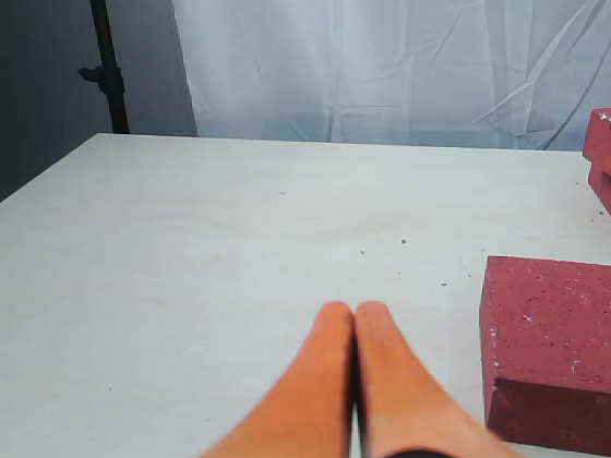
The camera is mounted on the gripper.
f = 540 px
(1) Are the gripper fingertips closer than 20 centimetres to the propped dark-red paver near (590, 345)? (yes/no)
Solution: no
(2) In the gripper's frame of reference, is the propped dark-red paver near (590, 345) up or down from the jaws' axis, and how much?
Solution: down: 11.4 centimetres
